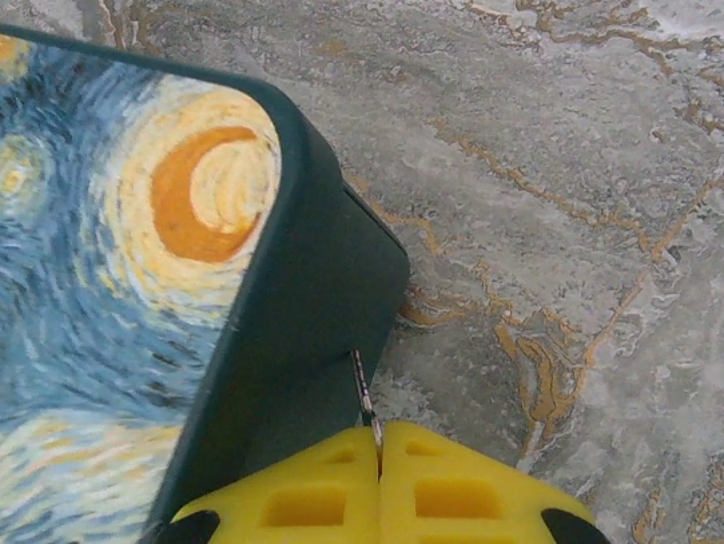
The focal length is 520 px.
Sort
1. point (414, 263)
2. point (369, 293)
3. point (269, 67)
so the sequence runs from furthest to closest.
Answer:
1. point (269, 67)
2. point (414, 263)
3. point (369, 293)

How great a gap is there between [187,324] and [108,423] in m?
0.019

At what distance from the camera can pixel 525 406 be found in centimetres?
13.9

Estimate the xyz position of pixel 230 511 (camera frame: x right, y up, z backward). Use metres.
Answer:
(-0.016, -0.030, -0.066)

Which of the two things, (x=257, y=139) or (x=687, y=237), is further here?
(x=687, y=237)

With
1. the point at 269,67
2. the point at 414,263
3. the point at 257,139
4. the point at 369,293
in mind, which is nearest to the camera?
the point at 257,139

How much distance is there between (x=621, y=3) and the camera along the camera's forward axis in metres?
0.151

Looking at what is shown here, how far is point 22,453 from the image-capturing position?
81mm

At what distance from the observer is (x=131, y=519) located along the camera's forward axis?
7.3 cm

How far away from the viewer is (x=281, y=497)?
7.3cm

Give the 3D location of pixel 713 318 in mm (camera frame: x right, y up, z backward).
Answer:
(90, -12, -131)

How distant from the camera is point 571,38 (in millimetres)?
153

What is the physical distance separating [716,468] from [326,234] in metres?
0.114

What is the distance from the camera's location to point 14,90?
0.303 ft

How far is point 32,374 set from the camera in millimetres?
83

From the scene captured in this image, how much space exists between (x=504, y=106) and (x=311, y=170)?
0.330ft

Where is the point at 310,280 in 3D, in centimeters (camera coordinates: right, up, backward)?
(-0.9, -0.1, -8.7)

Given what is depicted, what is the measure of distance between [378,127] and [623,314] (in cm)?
8.9

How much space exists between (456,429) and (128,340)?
0.308 ft

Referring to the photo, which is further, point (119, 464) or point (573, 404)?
point (573, 404)

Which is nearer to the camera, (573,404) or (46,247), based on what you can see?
(46,247)

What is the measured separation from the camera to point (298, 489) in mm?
73
